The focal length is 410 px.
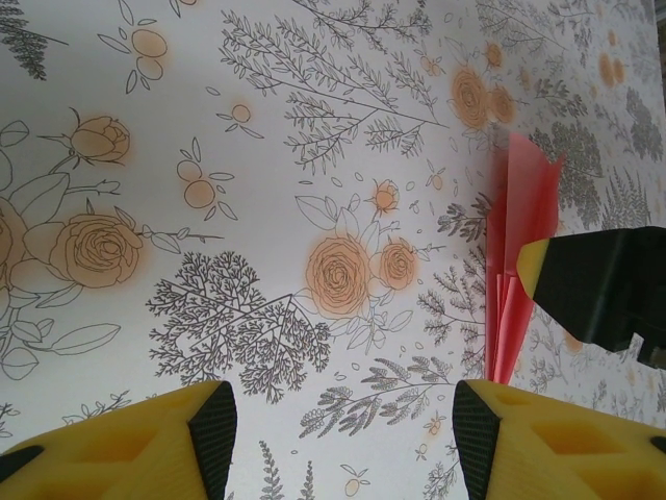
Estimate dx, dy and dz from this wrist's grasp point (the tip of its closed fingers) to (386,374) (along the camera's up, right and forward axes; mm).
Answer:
(-32, 25, 124)

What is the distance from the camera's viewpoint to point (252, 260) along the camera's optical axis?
17.7 centimetres

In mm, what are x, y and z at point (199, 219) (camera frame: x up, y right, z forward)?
(13, -56, 164)

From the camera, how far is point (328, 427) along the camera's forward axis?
193mm

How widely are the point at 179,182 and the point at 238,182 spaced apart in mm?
25

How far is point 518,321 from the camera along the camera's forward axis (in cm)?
27.3

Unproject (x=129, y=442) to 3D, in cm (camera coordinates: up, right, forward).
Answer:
(-3.4, -3.7, 7.1)

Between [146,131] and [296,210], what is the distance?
0.071 m

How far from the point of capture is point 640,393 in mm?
434

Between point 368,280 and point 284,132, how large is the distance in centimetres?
8.6

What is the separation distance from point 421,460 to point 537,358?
141mm

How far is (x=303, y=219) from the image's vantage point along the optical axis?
19.4cm

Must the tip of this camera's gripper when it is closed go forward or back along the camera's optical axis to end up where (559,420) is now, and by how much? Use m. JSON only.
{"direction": "back", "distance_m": 0.024}

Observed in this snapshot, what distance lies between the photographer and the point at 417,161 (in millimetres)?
247

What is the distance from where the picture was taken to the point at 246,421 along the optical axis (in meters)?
0.169

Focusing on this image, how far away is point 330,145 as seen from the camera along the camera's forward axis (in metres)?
0.208

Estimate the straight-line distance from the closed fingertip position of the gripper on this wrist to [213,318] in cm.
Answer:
8.8

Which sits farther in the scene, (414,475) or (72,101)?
(414,475)

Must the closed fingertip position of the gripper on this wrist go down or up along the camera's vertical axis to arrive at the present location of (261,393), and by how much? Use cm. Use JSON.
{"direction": "down", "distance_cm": 2.7}

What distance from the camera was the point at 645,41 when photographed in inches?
21.68

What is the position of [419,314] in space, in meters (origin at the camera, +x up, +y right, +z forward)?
(-0.037, 0.049, 0.237)

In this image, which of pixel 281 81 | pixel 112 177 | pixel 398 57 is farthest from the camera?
pixel 398 57

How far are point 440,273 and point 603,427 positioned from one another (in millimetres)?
187

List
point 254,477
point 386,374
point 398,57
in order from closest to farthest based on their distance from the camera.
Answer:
point 254,477 → point 386,374 → point 398,57

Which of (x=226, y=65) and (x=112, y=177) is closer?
(x=112, y=177)

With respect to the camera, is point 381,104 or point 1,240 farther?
point 381,104

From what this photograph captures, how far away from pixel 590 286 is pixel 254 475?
7.18 inches
